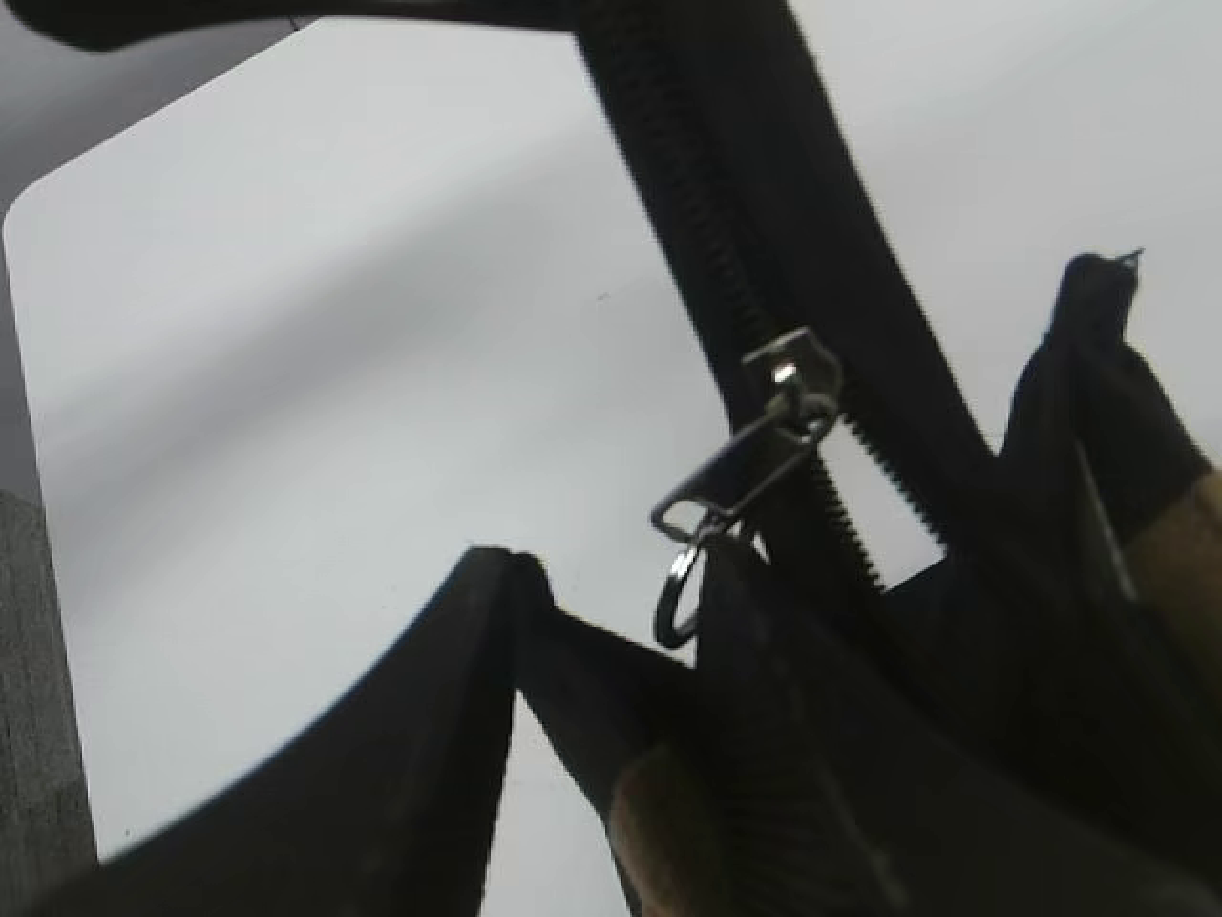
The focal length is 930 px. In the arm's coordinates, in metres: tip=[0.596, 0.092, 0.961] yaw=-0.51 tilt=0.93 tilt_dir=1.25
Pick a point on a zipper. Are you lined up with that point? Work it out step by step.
Zipper: pixel (764, 228)
Where the gripper would land if it went straight down: (754, 787)
Error right in the picture ≈ 0.026 m
Error up in the picture ≈ 0.034 m
Picture right, in the arm's axes = (cos(yaw), sin(yaw)) = (cos(-0.51), sin(-0.51)) = (0.873, -0.488)
Picture up, in the arm's axes = (-sin(yaw), cos(yaw)) = (0.488, 0.873)
Move = error right × picture right + error up × picture up = 0.026 × (0.873, -0.488) + 0.034 × (0.488, 0.873) = (0.039, 0.017) m
Target = tip + move = (0.596, 0.092) + (0.039, 0.017) = (0.635, 0.109) m
Length of the move = √(0.039² + 0.017²) = 0.043 m
Lined up (within 0.02 m)? 0.043 ≥ 0.02, so no
